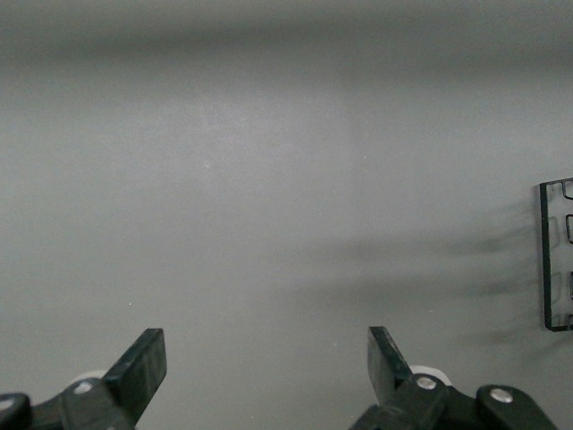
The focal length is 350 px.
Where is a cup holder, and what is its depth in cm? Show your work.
Pixel: (554, 260)
Opposite edges: (555, 180), (555, 331)
Size in the image = 331 - 180 = 151 px
True size ≈ 23.3 cm
Distance from the camera = focal length · true size / size in the image = 350 · 23.3 / 151 = 54.0 cm
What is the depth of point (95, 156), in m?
0.52
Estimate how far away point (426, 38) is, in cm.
48.8
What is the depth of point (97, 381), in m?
0.11
